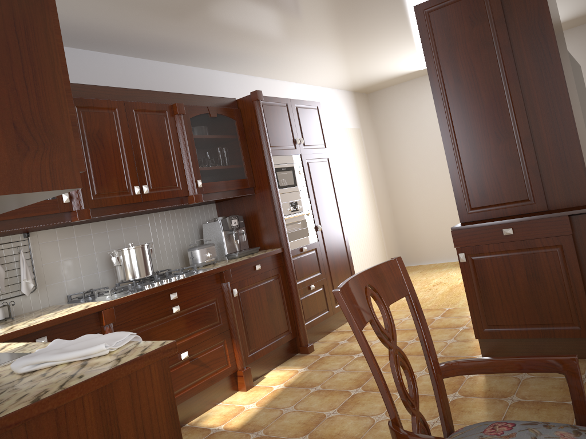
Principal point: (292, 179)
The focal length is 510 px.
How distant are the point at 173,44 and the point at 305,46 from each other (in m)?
1.20

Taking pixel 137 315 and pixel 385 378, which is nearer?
pixel 137 315

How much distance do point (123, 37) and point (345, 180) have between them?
338 cm

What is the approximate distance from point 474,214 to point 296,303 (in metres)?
1.49

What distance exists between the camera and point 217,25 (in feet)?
11.6

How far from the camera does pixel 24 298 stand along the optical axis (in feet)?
9.34

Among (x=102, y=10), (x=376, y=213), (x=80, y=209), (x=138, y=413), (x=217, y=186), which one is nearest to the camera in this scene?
(x=138, y=413)

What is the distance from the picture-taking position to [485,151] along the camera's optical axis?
119 inches

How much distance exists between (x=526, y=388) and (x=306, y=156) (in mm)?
2515

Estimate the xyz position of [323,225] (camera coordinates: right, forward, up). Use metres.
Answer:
(0.26, 4.43, -0.41)

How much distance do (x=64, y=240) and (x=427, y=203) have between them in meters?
4.83

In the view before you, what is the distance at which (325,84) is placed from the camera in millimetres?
5992

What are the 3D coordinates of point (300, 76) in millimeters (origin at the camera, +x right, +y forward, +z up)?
(76, 5377, 1094)

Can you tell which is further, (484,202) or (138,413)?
(484,202)

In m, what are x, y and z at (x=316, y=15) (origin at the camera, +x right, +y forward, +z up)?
(0.17, 3.70, 1.20)

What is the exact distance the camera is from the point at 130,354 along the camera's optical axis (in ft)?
4.30

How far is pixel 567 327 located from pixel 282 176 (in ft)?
7.36

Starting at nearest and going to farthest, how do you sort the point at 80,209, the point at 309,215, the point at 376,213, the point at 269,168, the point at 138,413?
1. the point at 138,413
2. the point at 80,209
3. the point at 269,168
4. the point at 309,215
5. the point at 376,213

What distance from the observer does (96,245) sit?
3.27 meters

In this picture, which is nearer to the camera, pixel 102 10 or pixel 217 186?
pixel 102 10

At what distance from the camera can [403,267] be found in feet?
3.95

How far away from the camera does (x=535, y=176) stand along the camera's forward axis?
9.44 ft

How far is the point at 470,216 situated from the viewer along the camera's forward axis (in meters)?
3.10
